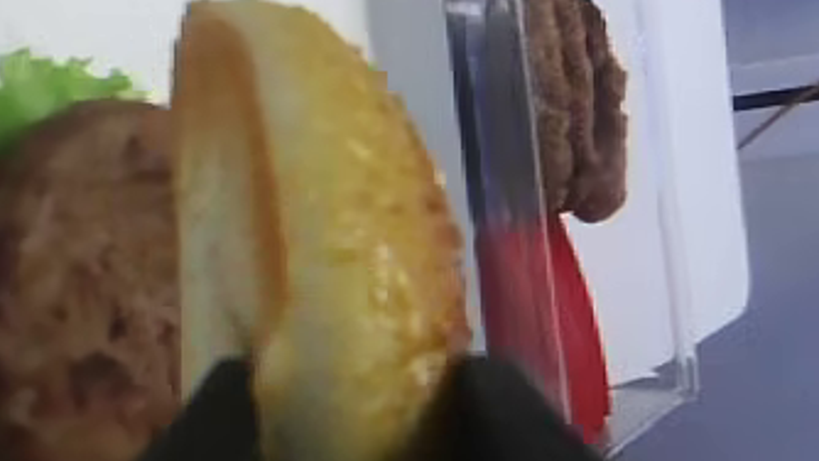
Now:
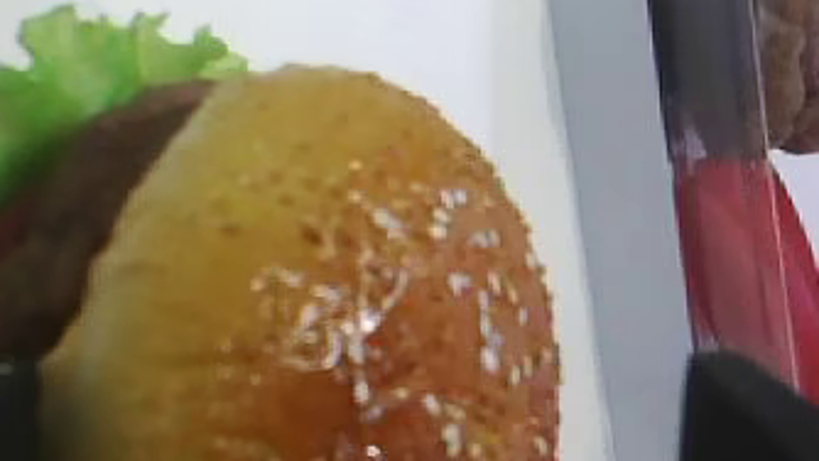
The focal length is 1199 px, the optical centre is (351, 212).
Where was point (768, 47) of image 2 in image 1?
[541, 126]
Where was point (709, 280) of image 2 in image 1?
[505, 304]
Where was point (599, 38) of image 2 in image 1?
[421, 115]
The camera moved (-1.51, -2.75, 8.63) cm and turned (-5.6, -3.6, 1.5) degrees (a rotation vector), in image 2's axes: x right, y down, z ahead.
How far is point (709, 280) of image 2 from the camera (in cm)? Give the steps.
In image 1: (505, 304)
Lens distortion: small
With the camera's turn undone = (505, 304) rotated by (5.6, 3.6, -1.5) degrees = (583, 182)
Shift in x = 583 - 709 = -126 px
Pixels from centre = 583 - 351 = 232 px
Depth = (focal length × move right - pixels from centre × move ahead) / shift = (1199 × (-1.51) - 232 × 8.63) / (-126) = (-1810.49 - 2002.16) / (-126) = -3812.65 / (-126) = 30.3 cm
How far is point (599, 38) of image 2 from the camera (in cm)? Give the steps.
In image 1: (421, 115)
Lens distortion: small
With the camera's turn undone = (421, 115) rotated by (5.6, 3.6, -1.5) degrees = (494, -8)
Shift in x = 494 - 599 = -105 px
Pixels from centre = 494 - 351 = 143 px
Depth = (focal length × move right - pixels from centre × move ahead) / shift = (1199 × (-1.51) - 143 × 8.63) / (-105) = (-1810.49 - 1234.09) / (-105) = -3044.58 / (-105) = 29.0 cm
